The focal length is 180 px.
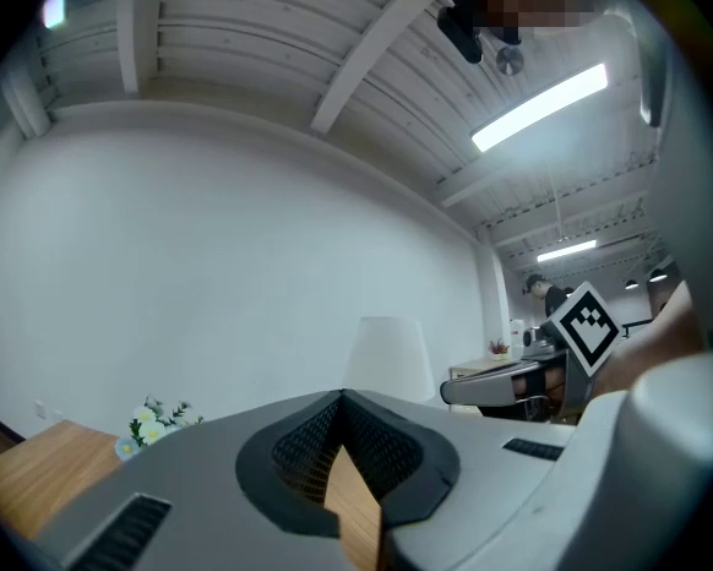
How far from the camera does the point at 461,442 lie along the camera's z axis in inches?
2.16

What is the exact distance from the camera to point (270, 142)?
1081mm

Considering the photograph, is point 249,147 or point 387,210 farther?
point 387,210

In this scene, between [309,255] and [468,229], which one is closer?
[309,255]

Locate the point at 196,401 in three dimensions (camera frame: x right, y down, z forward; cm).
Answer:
(-75.1, 54.9, 60.0)

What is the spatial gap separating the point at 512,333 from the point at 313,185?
3.350 metres

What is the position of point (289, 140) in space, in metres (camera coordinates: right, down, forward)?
(-0.474, -1.083, 1.119)

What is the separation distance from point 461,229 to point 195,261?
2.651 meters

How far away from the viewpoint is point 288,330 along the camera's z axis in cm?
93.5

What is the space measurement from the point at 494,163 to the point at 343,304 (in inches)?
75.51

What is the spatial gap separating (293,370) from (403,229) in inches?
56.05

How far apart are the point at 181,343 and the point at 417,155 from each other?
2.313 m

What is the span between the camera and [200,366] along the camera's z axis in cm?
65.6

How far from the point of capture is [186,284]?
70.2cm

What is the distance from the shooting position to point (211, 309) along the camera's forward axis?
74.7 cm

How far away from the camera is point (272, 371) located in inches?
33.06

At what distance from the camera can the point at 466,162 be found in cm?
158.8

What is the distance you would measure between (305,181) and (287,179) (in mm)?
130

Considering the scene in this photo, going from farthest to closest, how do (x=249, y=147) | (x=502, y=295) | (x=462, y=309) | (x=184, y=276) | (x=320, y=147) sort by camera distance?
(x=502, y=295)
(x=462, y=309)
(x=320, y=147)
(x=249, y=147)
(x=184, y=276)

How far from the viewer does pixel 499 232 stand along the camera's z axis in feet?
8.121

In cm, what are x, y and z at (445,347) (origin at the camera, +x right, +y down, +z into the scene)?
(86.7, 59.2, 165.6)

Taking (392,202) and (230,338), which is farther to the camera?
(392,202)

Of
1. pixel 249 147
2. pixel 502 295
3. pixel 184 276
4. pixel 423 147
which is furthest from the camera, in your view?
pixel 502 295
